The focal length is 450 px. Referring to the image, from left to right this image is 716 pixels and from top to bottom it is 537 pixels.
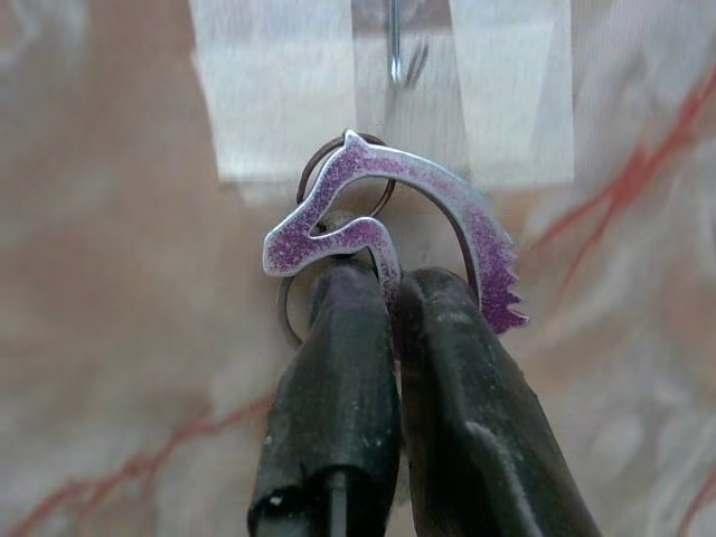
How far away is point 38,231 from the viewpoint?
97mm

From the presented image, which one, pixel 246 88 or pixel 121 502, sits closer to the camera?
pixel 246 88

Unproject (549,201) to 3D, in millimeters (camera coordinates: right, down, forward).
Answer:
(58, -17, 127)

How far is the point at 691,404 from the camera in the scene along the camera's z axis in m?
0.18

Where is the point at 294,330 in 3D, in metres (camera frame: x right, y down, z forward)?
(-0.014, 0.018, 0.118)

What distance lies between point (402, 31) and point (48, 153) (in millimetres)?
81

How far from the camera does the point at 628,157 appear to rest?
5.13 inches

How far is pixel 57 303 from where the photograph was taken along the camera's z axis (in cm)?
10.2

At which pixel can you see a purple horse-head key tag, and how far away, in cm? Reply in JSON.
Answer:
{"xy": [363, 233], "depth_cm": 10.5}

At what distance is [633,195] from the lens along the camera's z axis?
0.14m

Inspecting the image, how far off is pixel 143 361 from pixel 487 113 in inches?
4.18

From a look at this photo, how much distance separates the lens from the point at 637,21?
0.385 ft

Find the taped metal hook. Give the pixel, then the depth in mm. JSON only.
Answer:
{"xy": [394, 57], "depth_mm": 104}

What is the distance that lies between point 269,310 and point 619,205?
0.11 m

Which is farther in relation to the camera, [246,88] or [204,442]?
[204,442]

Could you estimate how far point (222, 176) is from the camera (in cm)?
10.2

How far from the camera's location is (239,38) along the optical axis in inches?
3.75

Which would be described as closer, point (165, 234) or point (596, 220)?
point (165, 234)

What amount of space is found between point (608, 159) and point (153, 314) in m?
0.13
